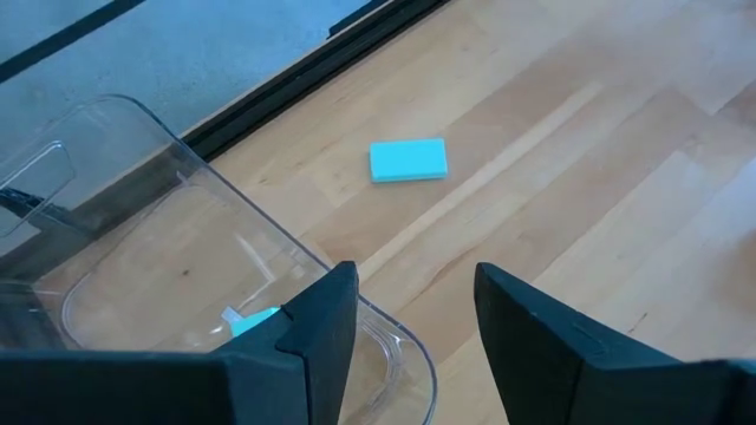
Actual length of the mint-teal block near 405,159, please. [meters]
0.06 m
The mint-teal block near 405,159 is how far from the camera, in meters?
0.31 m
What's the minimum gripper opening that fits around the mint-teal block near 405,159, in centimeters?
3 cm
